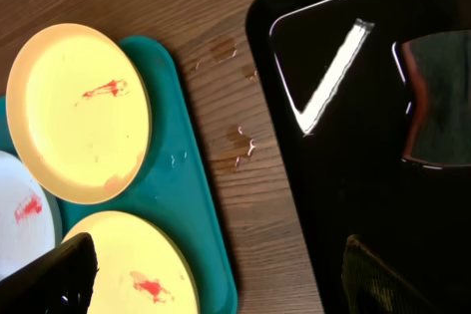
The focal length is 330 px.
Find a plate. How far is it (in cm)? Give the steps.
Position in the image: (77, 104)
Edges: (38, 33), (118, 194)
Span in pixels = sqrt((118 - 38)**2 + (194 - 33)**2) = 180 px
Actual span ~ 18.4 cm
Depth = focal length * actual span / span in pixels = 330 * 18.4 / 180 = 33.7 cm
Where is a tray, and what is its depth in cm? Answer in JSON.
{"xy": [166, 195], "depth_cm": 32.7}
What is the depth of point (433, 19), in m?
0.235
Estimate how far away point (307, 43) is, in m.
0.267
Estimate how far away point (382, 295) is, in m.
0.073
